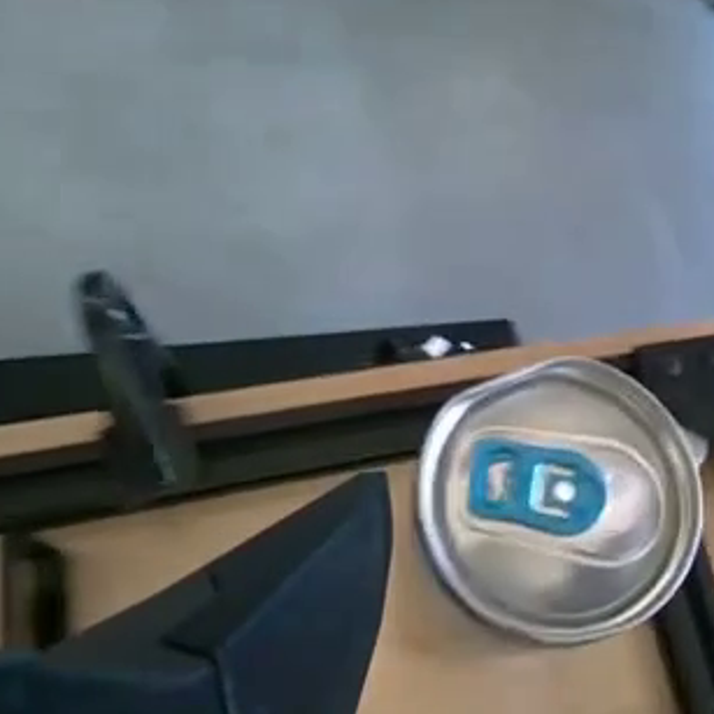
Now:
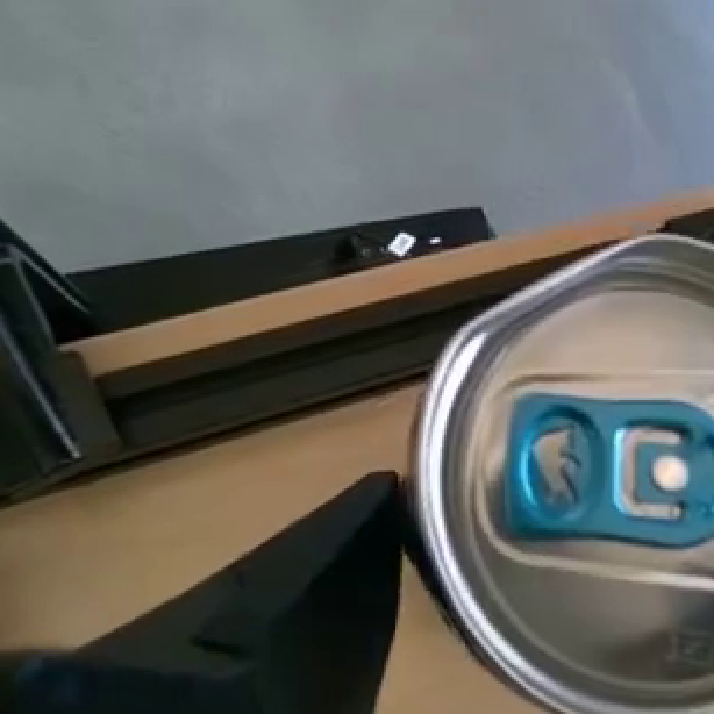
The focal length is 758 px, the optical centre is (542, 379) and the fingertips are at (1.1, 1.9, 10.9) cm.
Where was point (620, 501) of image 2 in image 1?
[533, 504]
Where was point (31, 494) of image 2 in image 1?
[134, 508]
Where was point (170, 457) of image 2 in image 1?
[237, 491]
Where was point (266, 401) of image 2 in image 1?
[314, 456]
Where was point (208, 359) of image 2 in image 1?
[274, 420]
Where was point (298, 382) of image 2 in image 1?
[341, 444]
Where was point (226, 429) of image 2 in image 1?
[280, 474]
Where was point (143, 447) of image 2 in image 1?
[218, 482]
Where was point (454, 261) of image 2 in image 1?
[474, 362]
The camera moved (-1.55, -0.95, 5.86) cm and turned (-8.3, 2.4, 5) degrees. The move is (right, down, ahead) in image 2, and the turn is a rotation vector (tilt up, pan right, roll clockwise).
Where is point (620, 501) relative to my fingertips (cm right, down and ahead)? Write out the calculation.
Match in image 1: (533, 504)
Lens distortion: small
Without the rotation = (533, 504) rotated by (8.3, -2.4, -5) degrees = (508, 395)
Parallax in x = 508 - 620 = -112 px
Pixels from centre = 508 - 542 = -34 px
Depth = (focal length * move right - pixels from centre * move ahead) / parallax = (758 * (-1.55) - (-34) * 5.86) / (-112) = (-1174.9 - (-199.24)) / (-112) = -975.66 / (-112) = 8.7 cm
Right of the camera = (x - centre x) * depth / focal length = (620 - 542) * 8.7 / 758 = 0.9 cm
Down from the camera = (y - centre y) * depth / focal length = (501 - 379) * 8.7 / 758 = 1.4 cm
Offset = (right, down, depth) - fingertips = (0.9, 1.4, 8.7) - (1.1, 1.9, 10.9) = (-0.2, -0.5, -2.2) cm
If I closed now, would that point be between the fingertips? maybe
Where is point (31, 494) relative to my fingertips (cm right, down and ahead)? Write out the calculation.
Match in image 1: (134, 508)
Lens distortion: small
Without the rotation = (134, 508) rotated by (8.3, -2.4, -5) degrees = (108, 435)
Parallax in x = 108 - 31 = 77 px
Pixels from centre = 108 - 542 = -434 px
Depth = (focal length * move right - pixels from centre * move ahead) / parallax = (758 * (-1.55) - (-434) * 5.86) / 77 = (-1174.9 - (-2543.24)) / 77 = 1368.34 / 77 = 17.8 cm
Right of the camera = (x - centre x) * depth / focal length = (31 - 542) * 17.8 / 758 = -12.0 cm
Down from the camera = (y - centre y) * depth / focal length = (494 - 379) * 17.8 / 758 = 2.7 cm
Offset = (right, down, depth) - fingertips = (-12.0, 2.7, 17.8) - (1.1, 1.9, 10.9) = (-13.1, 0.8, 6.9) cm
If I closed now, would that point be between the fingertips? no
